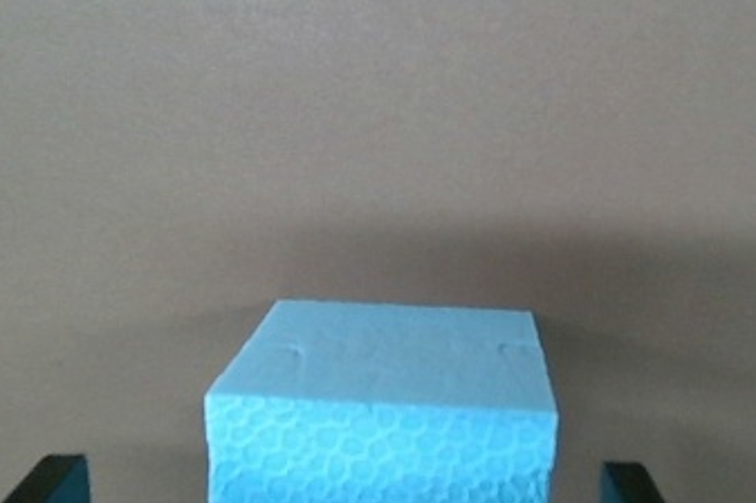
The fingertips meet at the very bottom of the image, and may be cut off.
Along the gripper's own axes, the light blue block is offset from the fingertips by 0.2in right, 0.8in up and 0.9in back.
